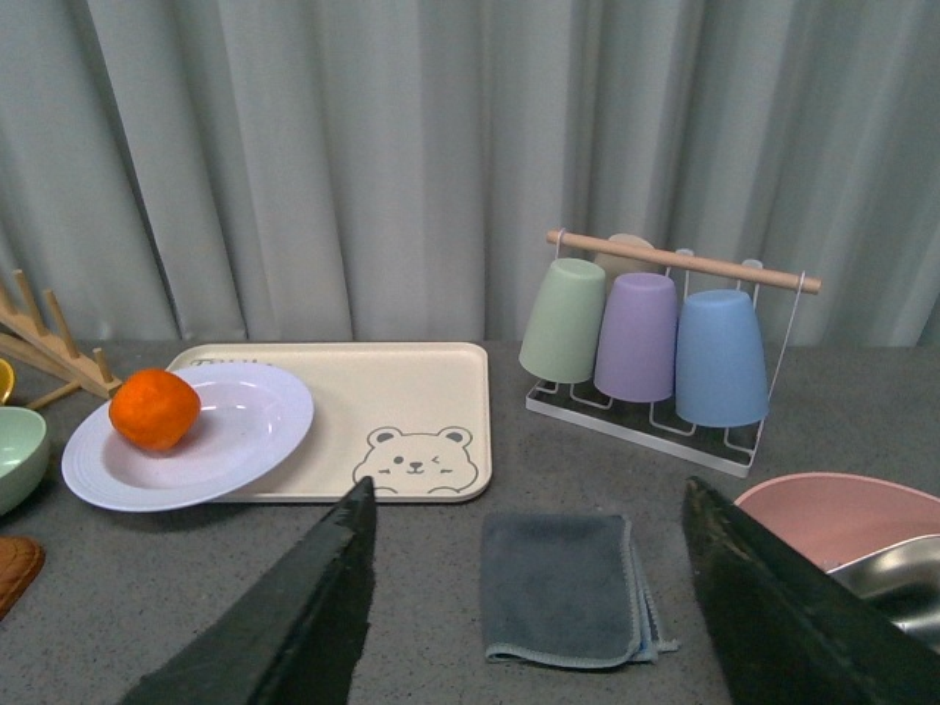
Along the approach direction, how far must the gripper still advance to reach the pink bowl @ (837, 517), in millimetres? Approx. 226 millimetres
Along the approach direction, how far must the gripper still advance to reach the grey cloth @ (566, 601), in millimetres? Approx. 201 millimetres
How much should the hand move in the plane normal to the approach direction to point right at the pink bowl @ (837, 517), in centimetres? Right 25.2 centimetres and down 23.4 centimetres
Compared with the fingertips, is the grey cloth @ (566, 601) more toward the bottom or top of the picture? Bottom
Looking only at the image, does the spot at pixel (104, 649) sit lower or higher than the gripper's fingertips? Lower
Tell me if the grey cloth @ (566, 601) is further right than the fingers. Yep
